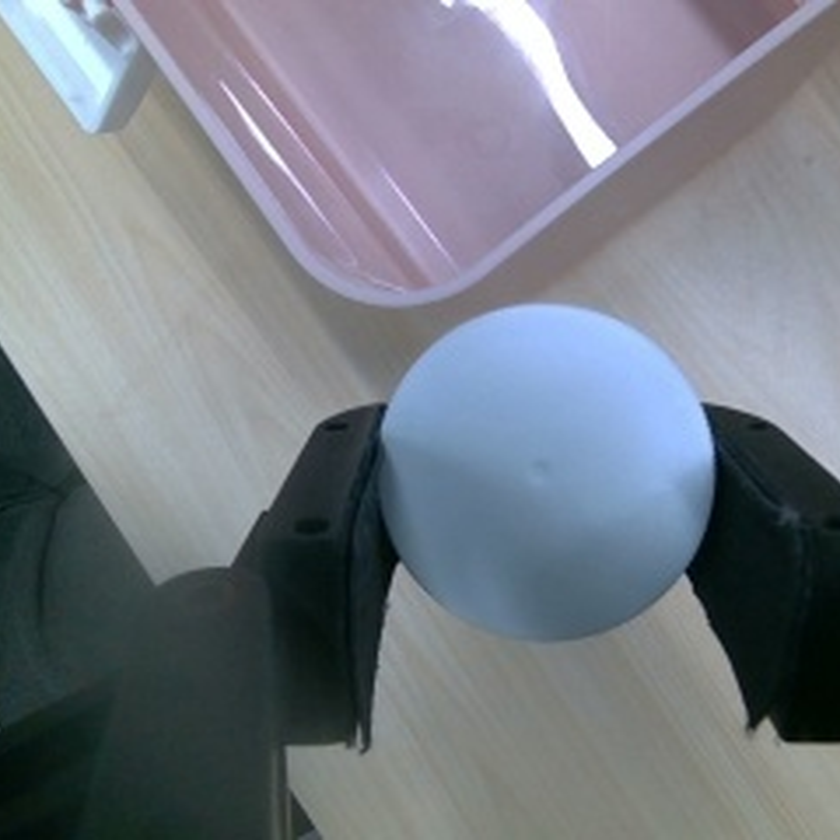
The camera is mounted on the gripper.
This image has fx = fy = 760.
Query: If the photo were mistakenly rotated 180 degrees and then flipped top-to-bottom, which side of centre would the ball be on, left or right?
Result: left
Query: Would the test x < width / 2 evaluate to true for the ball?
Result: no
